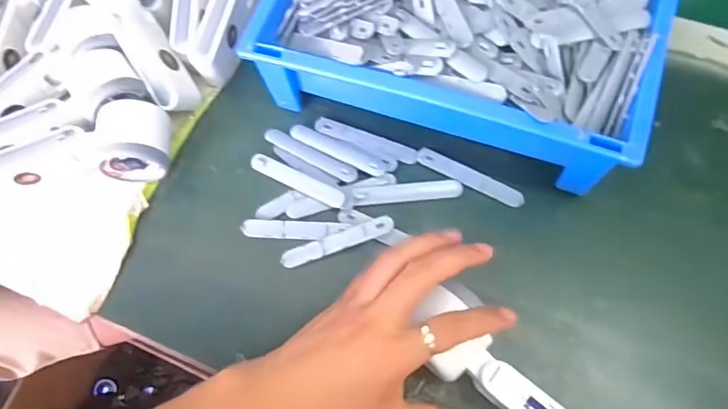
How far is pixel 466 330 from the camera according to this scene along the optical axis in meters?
0.324

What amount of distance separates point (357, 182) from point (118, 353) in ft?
2.501

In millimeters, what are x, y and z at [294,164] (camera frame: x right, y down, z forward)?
(-61, -34, 453)

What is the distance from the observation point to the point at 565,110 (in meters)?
0.380

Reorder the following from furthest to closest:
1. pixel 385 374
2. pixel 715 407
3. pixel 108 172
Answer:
pixel 108 172
pixel 715 407
pixel 385 374

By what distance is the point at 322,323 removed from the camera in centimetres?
34.3

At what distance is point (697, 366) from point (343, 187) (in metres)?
0.304

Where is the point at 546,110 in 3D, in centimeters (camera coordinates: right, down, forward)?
(12.9, -6.7, 37.0)

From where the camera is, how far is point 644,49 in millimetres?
379

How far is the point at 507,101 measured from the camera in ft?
1.235

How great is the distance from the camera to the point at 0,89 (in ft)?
1.518

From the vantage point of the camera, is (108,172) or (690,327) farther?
(108,172)

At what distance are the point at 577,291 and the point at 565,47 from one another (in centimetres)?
19.0

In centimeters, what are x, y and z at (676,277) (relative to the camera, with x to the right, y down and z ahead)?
(24.6, 5.7, 41.1)

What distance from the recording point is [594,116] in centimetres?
38.2

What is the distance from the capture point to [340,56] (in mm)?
398

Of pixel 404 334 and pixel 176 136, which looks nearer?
pixel 404 334

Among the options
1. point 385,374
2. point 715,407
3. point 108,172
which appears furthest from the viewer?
point 108,172

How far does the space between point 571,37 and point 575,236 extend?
0.513ft

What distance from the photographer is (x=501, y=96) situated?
0.377 metres

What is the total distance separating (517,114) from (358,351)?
200 mm

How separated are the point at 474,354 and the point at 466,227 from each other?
11.0 centimetres

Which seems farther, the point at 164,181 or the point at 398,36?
the point at 164,181
